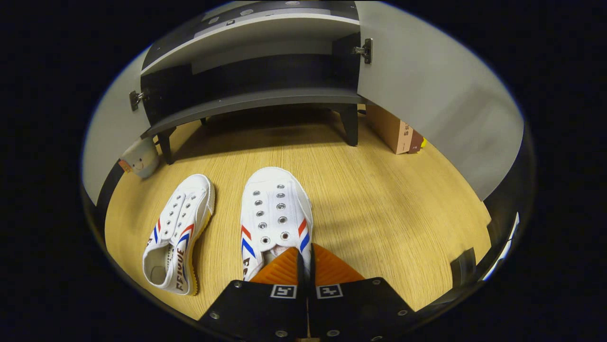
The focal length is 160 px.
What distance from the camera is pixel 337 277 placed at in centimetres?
7.7

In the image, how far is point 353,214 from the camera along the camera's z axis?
0.666ft

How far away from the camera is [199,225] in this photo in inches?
6.07

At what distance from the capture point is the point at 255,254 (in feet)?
0.374

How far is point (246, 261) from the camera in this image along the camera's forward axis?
109 millimetres

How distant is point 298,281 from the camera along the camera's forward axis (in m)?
0.075

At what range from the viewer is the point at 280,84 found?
0.979 feet

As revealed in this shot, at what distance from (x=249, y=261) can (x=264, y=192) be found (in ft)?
0.294

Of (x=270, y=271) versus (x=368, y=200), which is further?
(x=368, y=200)

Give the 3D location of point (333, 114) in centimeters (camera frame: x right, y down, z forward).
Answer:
(9.8, -23.2, 46.7)

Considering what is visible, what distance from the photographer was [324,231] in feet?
0.609

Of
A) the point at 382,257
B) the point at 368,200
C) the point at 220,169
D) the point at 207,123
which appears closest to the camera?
the point at 382,257

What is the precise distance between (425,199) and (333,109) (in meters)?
0.269

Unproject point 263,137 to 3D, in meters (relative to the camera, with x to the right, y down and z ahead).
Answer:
(-0.103, -0.107, 0.358)

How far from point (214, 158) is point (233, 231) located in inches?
8.21

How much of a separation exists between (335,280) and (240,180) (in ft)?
0.766

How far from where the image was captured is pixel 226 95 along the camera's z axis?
0.870ft

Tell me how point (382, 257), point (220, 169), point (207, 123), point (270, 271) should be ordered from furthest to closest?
1. point (207, 123)
2. point (220, 169)
3. point (382, 257)
4. point (270, 271)

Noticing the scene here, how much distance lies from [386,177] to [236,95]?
355 millimetres

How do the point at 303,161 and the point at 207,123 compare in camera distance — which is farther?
the point at 207,123

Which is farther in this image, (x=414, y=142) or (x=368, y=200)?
(x=414, y=142)

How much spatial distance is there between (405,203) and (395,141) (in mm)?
168

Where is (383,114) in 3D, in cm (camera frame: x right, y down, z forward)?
(19.5, -16.8, 30.7)
